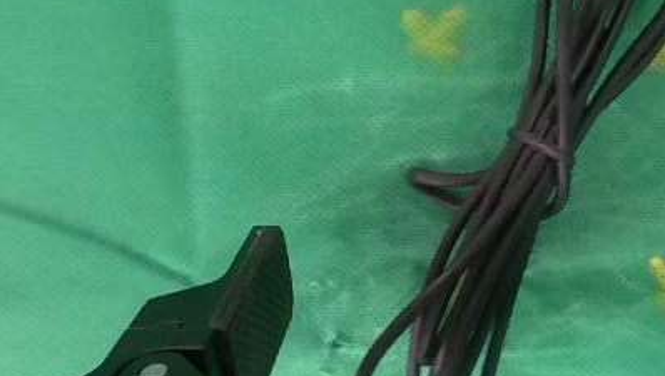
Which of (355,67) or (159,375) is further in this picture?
(355,67)

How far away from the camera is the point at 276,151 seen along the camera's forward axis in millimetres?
177

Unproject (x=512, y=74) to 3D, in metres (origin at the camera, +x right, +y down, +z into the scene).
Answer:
(0.043, -0.027, 0.169)

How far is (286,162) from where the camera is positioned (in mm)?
178

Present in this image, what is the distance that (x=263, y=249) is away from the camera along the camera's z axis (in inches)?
5.48

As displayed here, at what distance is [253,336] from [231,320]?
0.011m

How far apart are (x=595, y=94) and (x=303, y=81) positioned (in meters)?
0.067

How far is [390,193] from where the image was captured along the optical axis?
0.177 metres

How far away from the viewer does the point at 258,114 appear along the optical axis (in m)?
0.176

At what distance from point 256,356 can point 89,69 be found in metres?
0.084

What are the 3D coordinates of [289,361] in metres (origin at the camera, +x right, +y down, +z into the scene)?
(-0.010, 0.043, 0.185)

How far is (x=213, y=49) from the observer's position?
0.573 ft

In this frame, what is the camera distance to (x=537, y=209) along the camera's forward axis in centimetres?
15.5

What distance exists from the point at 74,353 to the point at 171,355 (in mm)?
90

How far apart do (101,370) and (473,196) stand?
0.284 ft

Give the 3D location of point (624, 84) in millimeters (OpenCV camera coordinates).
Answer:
(66, -24, 157)

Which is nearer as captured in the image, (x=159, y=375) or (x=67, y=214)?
(x=159, y=375)

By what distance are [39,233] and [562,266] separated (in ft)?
0.409

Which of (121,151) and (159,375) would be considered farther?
(121,151)

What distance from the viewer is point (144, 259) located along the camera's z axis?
0.184 meters

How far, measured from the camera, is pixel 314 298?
0.182 meters
